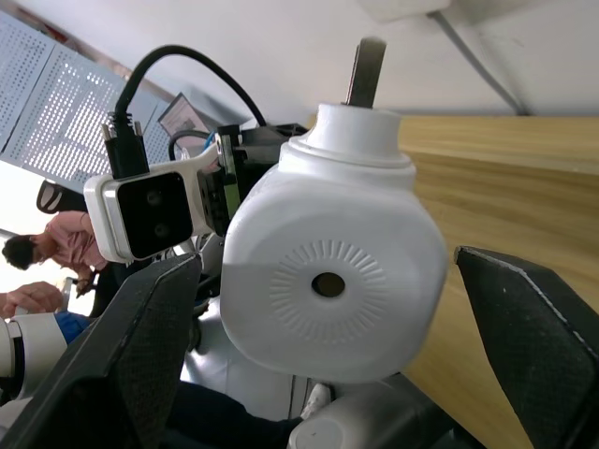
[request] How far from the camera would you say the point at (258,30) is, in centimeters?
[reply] 49.3 cm.
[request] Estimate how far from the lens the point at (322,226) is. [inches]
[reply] 3.7 in.
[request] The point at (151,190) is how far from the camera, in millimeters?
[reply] 180 mm.
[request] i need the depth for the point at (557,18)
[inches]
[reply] 9.1 in.
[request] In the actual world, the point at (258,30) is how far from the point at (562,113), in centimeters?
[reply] 37.6 cm.
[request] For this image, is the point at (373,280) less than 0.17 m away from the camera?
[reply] Yes.
